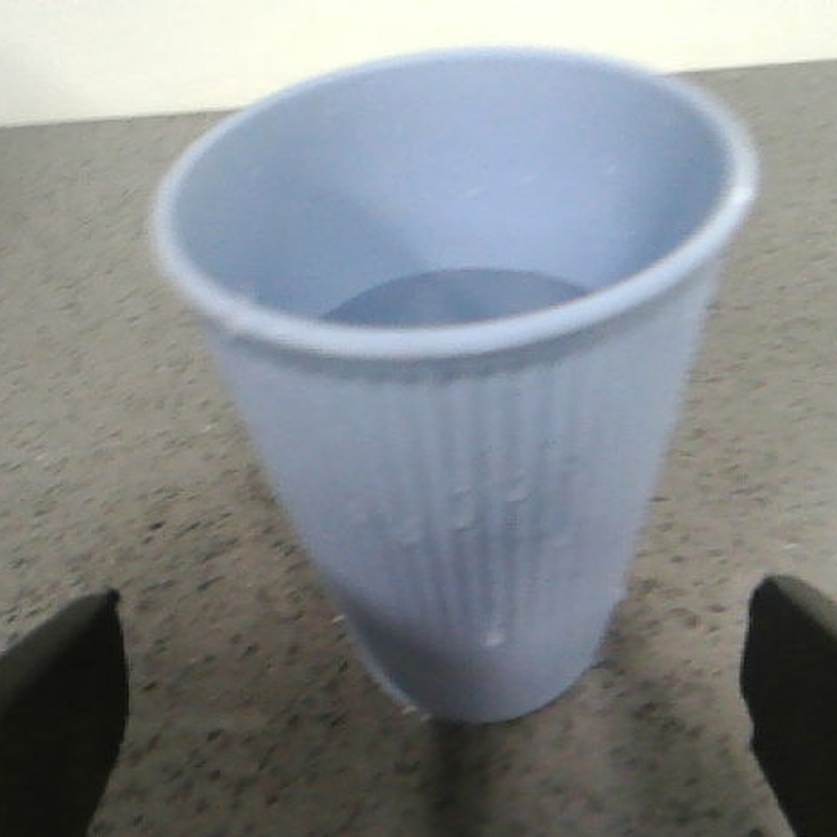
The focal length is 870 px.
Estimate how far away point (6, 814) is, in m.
0.074
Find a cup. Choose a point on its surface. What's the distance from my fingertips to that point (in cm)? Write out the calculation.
Where the fingertips would meet: at (446, 648), depth ≈ 11.7 cm
Cup: at (460, 442), depth ≈ 10.7 cm
Forward = object depth - fingertip depth = 10.7 - 11.7 = -1.0 cm
Right of the fingertips ≈ 0.2 cm
Down from the fingertips ≈ -2.8 cm
Distance = √(forward² + right² + down²) = √((-1.0)² + 0.2² + (-2.8)²) = 3.0 cm
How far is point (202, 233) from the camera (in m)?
0.130
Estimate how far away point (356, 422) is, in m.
0.107
